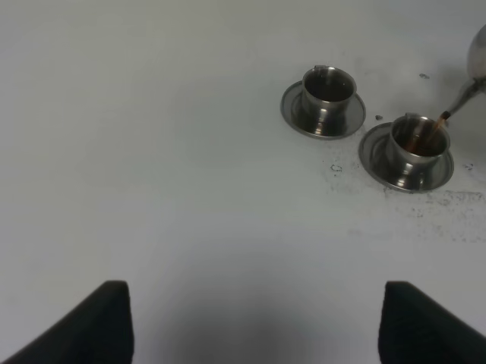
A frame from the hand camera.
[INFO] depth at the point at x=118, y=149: 0.466 m
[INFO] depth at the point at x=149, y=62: 0.555 m
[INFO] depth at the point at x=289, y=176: 0.461 m
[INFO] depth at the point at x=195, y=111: 0.509 m
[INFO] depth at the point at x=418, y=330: 0.100 m
